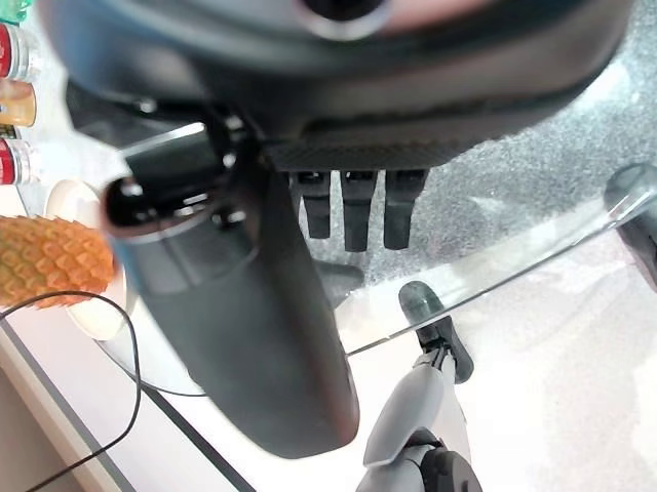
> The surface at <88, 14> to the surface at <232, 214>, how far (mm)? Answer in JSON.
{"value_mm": 29}
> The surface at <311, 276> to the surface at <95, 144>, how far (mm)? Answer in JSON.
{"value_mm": 363}
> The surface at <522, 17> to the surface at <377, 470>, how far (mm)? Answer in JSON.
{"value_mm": 318}
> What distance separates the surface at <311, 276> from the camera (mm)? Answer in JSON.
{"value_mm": 65}
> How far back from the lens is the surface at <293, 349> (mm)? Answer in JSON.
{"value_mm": 62}
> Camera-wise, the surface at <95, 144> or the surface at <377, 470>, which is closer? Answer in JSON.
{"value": "surface at <377, 470>"}
